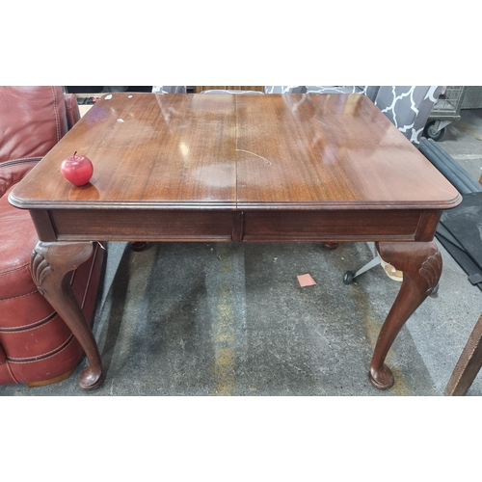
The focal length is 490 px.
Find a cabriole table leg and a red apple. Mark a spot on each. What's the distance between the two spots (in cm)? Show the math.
Cabriole table leg: at (66, 301), depth: about 133.5 cm
Red apple: at (77, 170), depth: about 118.7 cm
Gap in the image plane: about 34.4 cm
Depth gap = 133.5 - 118.7 = 14.8 cm
Straight-line distance = sqrt(gap in the image plane^2 + depth gap^2) = sqrt(34.4^2 + 14.8^2) = 37.4 cm
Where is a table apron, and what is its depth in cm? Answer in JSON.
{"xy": [235, 224], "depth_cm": 123.7}
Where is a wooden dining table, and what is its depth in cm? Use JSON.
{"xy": [236, 189], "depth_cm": 122.2}
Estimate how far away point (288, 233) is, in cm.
126.2
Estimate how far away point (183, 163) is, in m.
1.331
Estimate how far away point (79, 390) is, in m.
1.553
